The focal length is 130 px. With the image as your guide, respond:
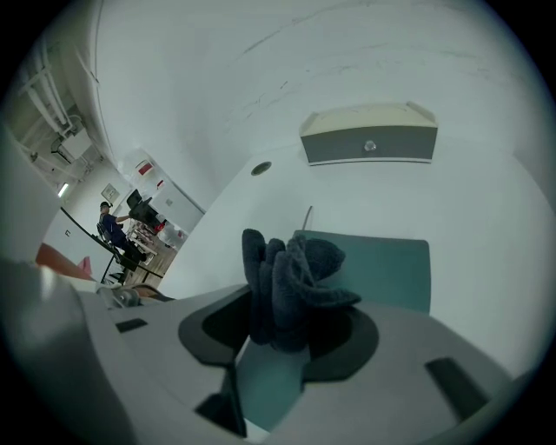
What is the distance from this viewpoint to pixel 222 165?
1.888ft

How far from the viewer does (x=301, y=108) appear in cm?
26.6

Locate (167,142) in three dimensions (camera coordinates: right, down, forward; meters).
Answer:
(-0.652, -0.464, 0.567)

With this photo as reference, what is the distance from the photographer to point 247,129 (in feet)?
1.225

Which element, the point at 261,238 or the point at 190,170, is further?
the point at 190,170

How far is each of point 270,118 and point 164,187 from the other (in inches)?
45.86

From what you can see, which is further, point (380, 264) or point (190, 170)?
point (190, 170)

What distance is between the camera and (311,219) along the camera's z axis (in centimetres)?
17.8

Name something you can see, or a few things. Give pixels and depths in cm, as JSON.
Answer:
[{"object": "dark blue cloth", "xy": [291, 273], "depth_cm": 8.4}, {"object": "teal notebook", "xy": [386, 266], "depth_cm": 9.2}, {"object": "small round disc", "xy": [260, 168], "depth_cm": 36.0}]

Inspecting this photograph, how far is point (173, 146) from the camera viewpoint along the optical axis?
0.575 metres

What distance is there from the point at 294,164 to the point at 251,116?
22.1 cm

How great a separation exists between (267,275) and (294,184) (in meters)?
0.191

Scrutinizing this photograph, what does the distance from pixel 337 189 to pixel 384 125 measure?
0.407 ft

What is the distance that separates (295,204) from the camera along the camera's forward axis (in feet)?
0.685

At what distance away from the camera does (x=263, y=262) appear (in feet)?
0.328

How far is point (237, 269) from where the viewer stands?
0.177 metres

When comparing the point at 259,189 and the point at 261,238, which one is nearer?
the point at 261,238

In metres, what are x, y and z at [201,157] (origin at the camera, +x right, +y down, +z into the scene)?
(-0.388, -0.327, 0.580)
